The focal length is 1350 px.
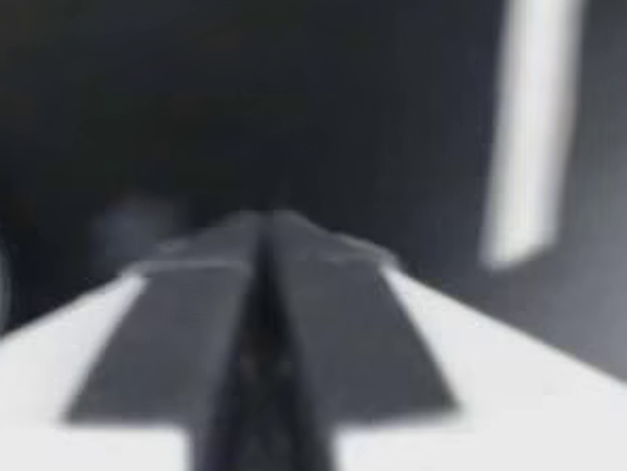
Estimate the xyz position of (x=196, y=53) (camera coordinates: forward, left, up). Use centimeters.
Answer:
(37.8, 3.3, 5.2)

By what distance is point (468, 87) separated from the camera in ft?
1.22

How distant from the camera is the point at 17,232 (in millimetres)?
380

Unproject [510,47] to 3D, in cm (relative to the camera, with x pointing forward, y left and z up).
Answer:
(36.9, -5.4, 5.2)

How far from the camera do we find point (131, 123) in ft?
1.24

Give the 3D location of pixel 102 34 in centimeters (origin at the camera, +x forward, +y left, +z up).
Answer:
(37.9, 6.0, 5.7)

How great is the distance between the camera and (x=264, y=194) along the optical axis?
37.4cm

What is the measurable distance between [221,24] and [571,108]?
100 millimetres

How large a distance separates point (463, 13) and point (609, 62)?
0.04 metres

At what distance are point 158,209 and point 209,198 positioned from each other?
0.01m

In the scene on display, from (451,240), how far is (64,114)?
11.5 cm

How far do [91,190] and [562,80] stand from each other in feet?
0.44

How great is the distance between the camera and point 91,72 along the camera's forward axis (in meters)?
0.38

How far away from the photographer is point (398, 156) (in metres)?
0.38

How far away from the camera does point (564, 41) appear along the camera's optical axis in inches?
14.47

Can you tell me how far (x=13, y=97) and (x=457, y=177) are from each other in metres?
0.13

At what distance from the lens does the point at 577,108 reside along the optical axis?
0.37 m

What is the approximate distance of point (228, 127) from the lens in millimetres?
377
